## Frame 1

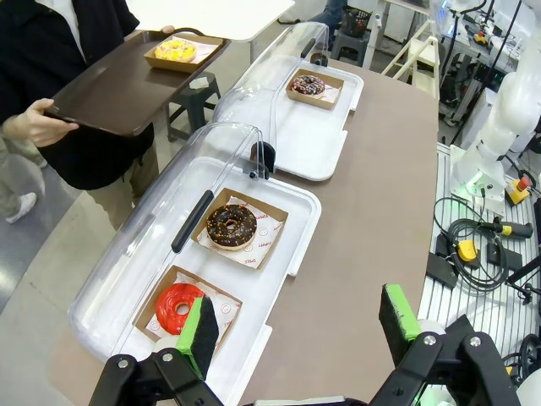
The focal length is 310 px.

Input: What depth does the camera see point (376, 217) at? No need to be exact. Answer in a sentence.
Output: The camera is 62 cm from point (376, 217).
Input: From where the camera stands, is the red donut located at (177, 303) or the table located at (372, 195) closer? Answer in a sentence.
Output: The red donut is closer.
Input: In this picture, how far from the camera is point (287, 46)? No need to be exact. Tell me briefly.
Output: About 68 cm.
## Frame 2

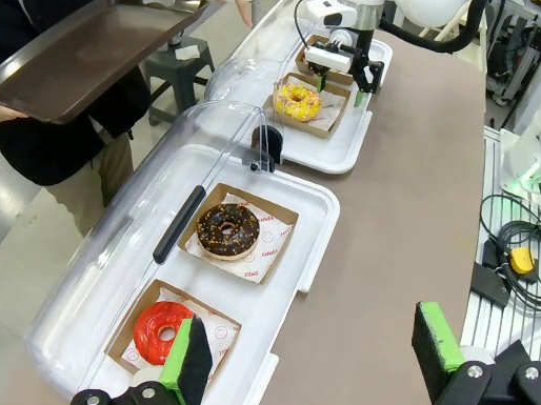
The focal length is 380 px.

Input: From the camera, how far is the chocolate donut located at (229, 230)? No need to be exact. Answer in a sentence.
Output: I'd estimate 57 cm.
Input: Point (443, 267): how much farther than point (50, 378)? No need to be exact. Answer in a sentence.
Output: The gap is 14 cm.
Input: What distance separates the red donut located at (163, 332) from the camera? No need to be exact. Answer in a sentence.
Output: The camera is 48 cm from the red donut located at (163, 332).
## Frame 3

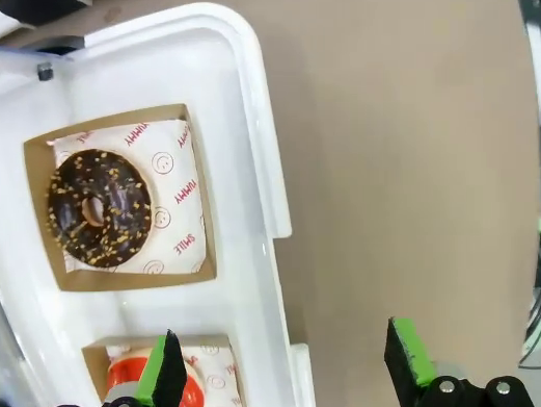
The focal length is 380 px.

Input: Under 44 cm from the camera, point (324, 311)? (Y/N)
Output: Y
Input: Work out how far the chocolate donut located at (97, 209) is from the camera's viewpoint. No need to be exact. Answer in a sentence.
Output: Its depth is about 27 cm.
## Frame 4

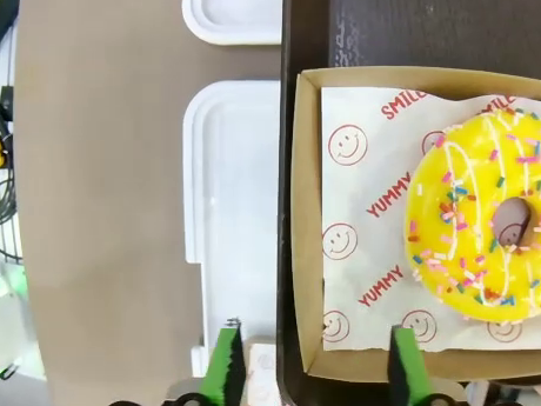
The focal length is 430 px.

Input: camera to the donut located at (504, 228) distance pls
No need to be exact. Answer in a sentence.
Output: The donut located at (504, 228) sits about 15 cm away.
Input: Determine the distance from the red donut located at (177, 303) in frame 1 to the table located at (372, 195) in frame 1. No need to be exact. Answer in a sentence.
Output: They're about 46 cm apart.
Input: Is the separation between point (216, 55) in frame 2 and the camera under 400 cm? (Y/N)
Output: Y
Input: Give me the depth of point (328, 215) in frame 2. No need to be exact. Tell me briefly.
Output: 59 cm, roughly.
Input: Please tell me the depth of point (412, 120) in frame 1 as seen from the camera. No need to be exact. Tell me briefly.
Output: Maybe 81 cm.
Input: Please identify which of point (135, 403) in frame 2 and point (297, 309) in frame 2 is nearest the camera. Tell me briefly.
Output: Going with point (135, 403) in frame 2.
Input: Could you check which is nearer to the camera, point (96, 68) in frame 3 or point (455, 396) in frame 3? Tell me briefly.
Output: Should be point (455, 396) in frame 3.
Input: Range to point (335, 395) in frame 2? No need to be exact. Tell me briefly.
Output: About 46 cm.
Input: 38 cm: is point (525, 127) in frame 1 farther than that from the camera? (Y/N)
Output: Y
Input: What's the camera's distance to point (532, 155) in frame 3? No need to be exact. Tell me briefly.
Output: Somewhere near 29 cm.
